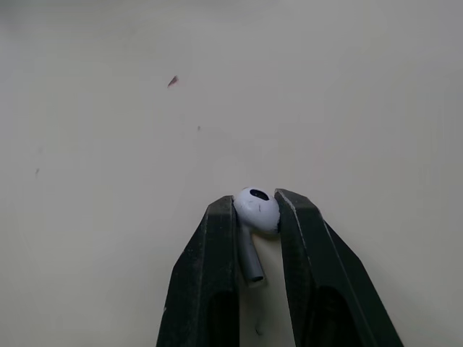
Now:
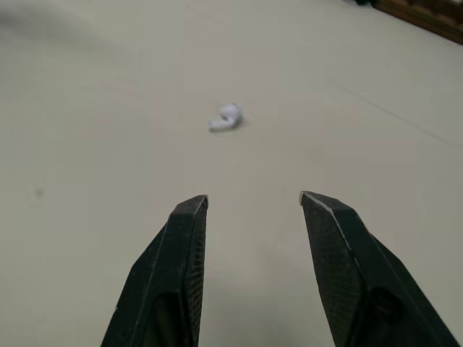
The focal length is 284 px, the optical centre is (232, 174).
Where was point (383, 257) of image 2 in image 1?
on the gripper
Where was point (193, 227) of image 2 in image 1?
on the gripper
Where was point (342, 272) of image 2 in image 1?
on the gripper
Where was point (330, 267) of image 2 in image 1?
on the gripper
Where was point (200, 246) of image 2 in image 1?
on the gripper
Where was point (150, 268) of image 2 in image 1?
on the gripper
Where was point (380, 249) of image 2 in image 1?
on the gripper
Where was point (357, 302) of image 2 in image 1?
on the gripper
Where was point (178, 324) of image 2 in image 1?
on the gripper
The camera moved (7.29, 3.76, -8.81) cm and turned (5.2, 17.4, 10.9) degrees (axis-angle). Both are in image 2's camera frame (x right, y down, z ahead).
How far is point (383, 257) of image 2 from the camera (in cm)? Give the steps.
Match in image 1: it moves with the camera, so can't triangulate
Depth by eye ≈ 6.2 cm
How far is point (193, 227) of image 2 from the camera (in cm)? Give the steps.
Match in image 1: it moves with the camera, so can't triangulate
Depth by eye ≈ 7.3 cm
